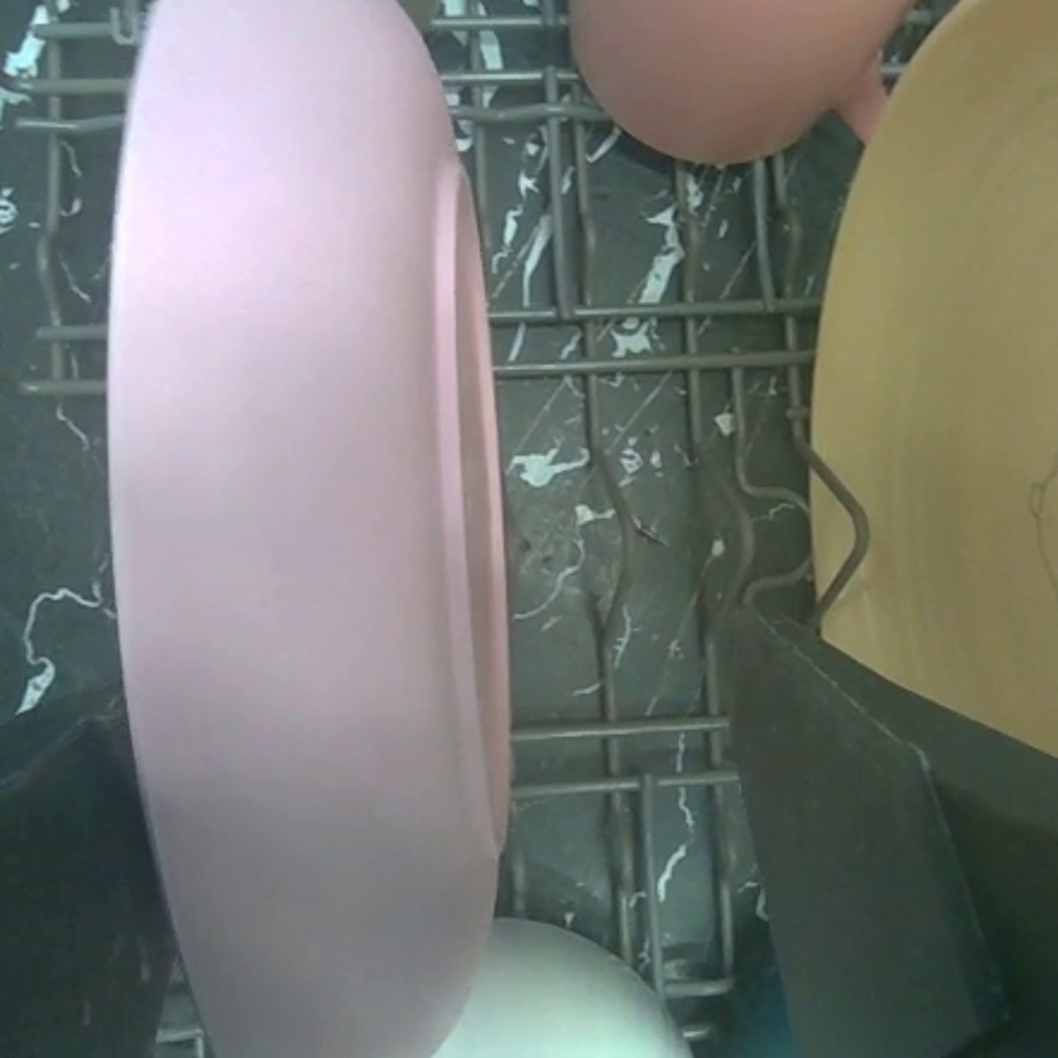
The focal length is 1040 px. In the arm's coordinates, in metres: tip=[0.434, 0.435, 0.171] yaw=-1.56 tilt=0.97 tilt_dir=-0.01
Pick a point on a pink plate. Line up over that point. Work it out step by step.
Pink plate: pixel (305, 433)
Going straight down, the gripper lands at: (446, 615)
Offset right in the picture ≈ -0.012 m
Offset up in the picture ≈ 0.017 m
Picture right, in the arm's axes = (cos(yaw), sin(yaw)) = (cos(-1.56), sin(-1.56)) = (0.011, -1.000)
Picture up, in the arm's axes = (-sin(yaw), cos(yaw)) = (1.000, 0.011)
Move = offset right * picture right + offset up * picture up = -0.012 * (0.011, -1.000) + 0.017 * (1.000, 0.011) = (0.017, 0.012) m
Target = tip + move = (0.434, 0.435) + (0.017, 0.012) = (0.451, 0.447) m
Length of the move = sqrt(0.017^2 + 0.012^2) = 0.021 m
Lined up before moving (within 0.02 m)? 0.021 >= 0.02, so no
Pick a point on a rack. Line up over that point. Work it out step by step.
Rack: pixel (658, 255)
Going straight down, the gripper lands at: (446, 615)
Offset right in the picture ≈ 0.060 m
Offset up in the picture ≈ 0.099 m
Picture right, in the arm's axes = (cos(yaw), sin(yaw)) = (cos(-1.56), sin(-1.56)) = (0.011, -1.000)
Picture up, in the arm's axes = (-sin(yaw), cos(yaw)) = (1.000, 0.011)
Move = offset right * picture right + offset up * picture up = 0.060 * (0.011, -1.000) + 0.099 * (1.000, 0.011) = (0.100, -0.059) m
Target = tip + move = (0.434, 0.435) + (0.100, -0.059) = (0.534, 0.376) m
Length of the move = sqrt(0.100^2 + (-0.059)^2) = 0.116 m
Lined up before moving (within 0.02 m)? 0.116 >= 0.02, so no
